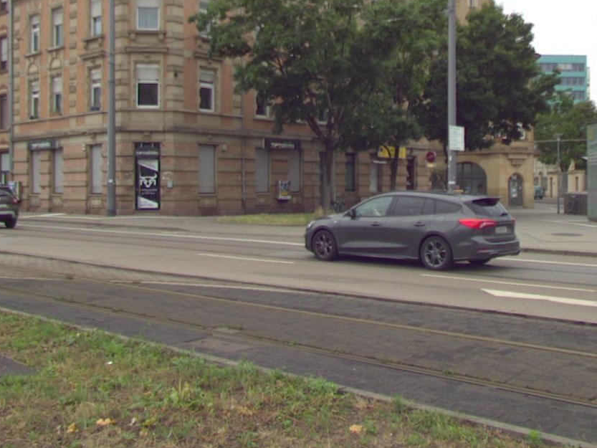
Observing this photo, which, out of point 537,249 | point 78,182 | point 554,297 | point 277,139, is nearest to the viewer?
point 554,297

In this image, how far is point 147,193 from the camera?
33752 millimetres

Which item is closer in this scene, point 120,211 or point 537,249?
point 537,249

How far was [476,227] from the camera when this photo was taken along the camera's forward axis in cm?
1260

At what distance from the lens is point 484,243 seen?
41.1ft

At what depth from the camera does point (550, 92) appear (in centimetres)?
4224

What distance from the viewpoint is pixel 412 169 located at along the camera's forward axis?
49481 millimetres

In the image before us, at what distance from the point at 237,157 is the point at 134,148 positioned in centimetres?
548

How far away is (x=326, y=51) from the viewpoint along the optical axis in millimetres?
29739

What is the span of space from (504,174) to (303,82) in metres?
33.2

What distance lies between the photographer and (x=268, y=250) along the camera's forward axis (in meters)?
17.9

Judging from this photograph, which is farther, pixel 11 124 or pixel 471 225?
pixel 11 124

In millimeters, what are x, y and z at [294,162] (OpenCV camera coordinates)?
(-178, -3430, 40526)

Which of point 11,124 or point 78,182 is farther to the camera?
point 11,124

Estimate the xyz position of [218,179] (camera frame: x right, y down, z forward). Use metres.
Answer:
(-3.94, -2.17, 35.67)

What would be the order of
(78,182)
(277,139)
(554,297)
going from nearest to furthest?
1. (554,297)
2. (78,182)
3. (277,139)

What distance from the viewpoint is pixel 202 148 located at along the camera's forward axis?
3510 centimetres

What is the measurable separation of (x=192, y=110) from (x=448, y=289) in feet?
84.3

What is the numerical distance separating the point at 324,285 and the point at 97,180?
26290mm

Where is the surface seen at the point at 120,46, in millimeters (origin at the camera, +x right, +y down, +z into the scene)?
(-8346, -8046, 33093)

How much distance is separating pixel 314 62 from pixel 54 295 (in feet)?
59.5

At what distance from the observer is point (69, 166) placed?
36.1 meters

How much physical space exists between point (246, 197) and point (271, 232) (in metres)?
12.3
